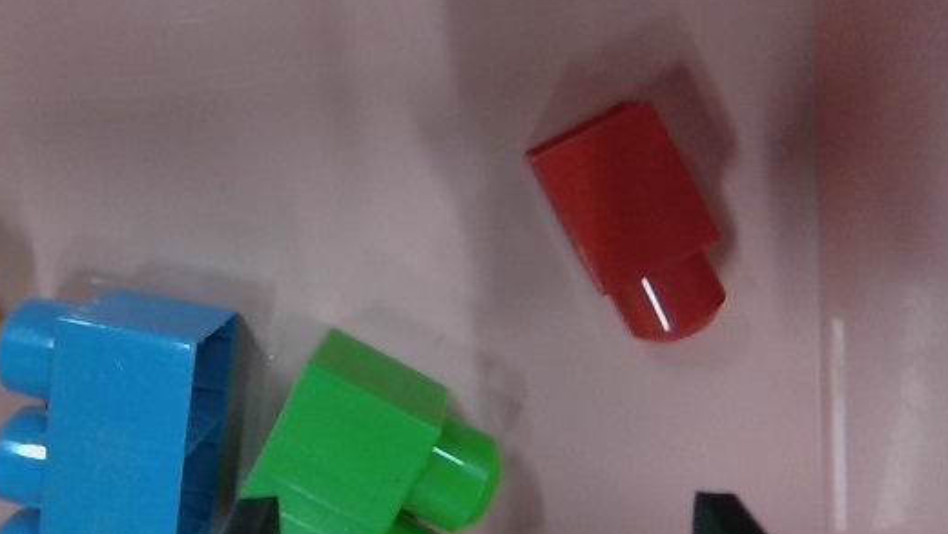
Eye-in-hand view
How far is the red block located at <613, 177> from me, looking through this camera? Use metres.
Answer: 0.211 metres
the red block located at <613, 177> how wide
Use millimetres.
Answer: 32 millimetres
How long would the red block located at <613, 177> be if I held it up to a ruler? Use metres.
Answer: 0.059 metres
